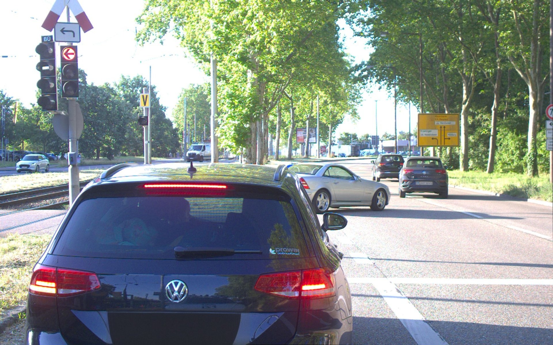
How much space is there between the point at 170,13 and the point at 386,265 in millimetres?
50759

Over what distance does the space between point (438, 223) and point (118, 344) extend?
58.9 ft

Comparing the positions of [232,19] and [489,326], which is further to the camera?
[232,19]

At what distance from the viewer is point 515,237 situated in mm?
18663

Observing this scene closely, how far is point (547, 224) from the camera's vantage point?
2225cm

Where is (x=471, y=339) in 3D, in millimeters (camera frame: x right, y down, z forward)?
(1645, 1416, 8233)

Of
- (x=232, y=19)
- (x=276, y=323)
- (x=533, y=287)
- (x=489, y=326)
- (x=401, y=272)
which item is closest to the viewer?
(x=276, y=323)

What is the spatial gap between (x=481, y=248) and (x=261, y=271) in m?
11.9

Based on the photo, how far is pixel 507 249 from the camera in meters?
16.3

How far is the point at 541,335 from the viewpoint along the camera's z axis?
8.40m

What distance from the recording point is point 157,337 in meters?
4.74

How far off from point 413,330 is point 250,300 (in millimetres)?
4259

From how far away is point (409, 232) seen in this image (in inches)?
771

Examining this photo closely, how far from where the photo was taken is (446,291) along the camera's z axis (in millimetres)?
11012

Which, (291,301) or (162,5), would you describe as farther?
(162,5)

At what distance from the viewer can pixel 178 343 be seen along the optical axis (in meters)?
4.78

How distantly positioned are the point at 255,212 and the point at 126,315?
804mm

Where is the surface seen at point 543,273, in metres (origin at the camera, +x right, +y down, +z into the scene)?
(3.52, 1.36, 12.90)

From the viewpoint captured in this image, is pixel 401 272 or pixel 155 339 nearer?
pixel 155 339

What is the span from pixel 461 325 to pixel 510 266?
16.6 ft

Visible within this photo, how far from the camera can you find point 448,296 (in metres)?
10.7

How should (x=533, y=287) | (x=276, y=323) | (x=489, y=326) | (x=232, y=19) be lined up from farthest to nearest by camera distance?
(x=232, y=19) → (x=533, y=287) → (x=489, y=326) → (x=276, y=323)

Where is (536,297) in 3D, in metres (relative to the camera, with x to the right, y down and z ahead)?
(2.82, 1.38, 10.63)
